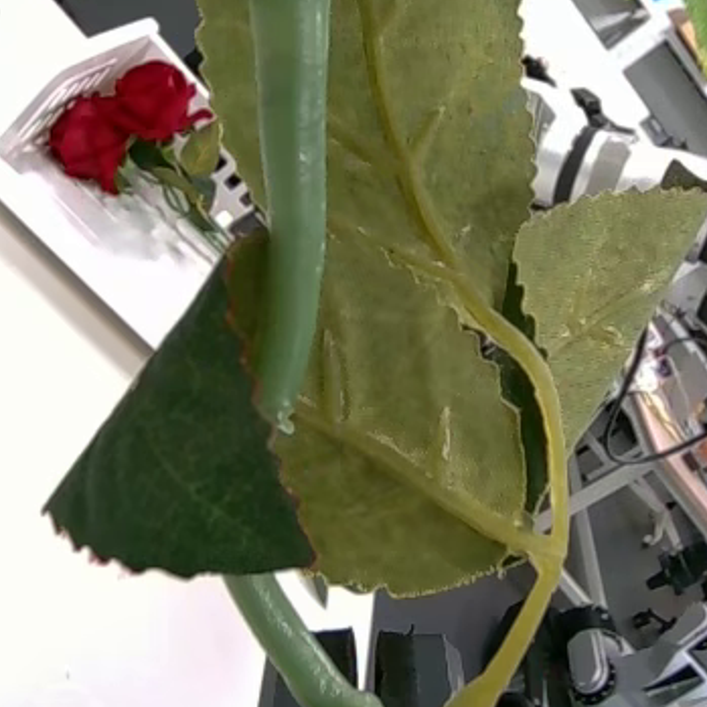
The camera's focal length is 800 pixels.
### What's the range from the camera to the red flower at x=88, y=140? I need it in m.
approx. 0.699m

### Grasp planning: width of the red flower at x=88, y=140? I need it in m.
approx. 0.066m

